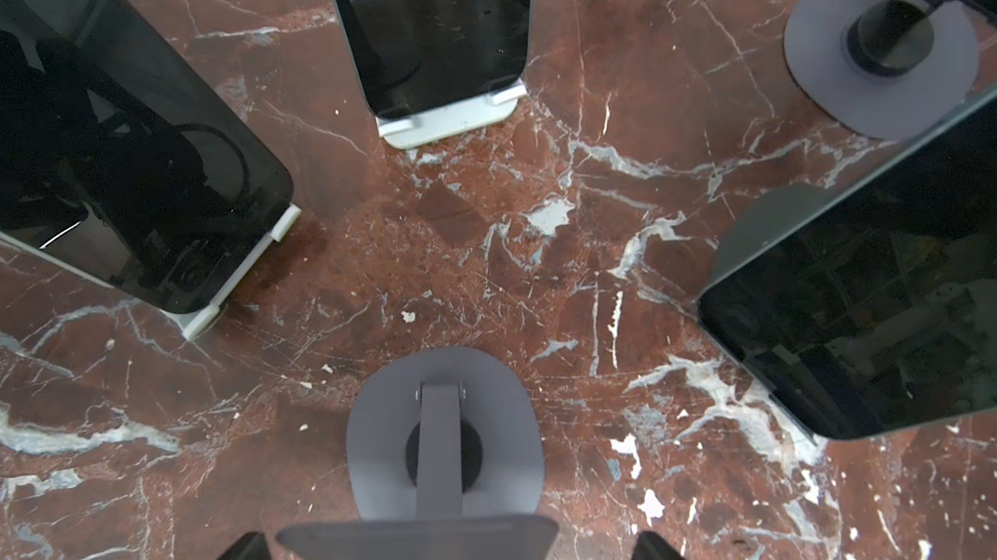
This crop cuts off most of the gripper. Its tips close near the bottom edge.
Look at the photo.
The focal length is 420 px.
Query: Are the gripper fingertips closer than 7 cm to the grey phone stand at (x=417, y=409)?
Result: No.
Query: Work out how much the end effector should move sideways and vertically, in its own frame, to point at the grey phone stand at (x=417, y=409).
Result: Left: 1.4 cm / down: 2.6 cm.
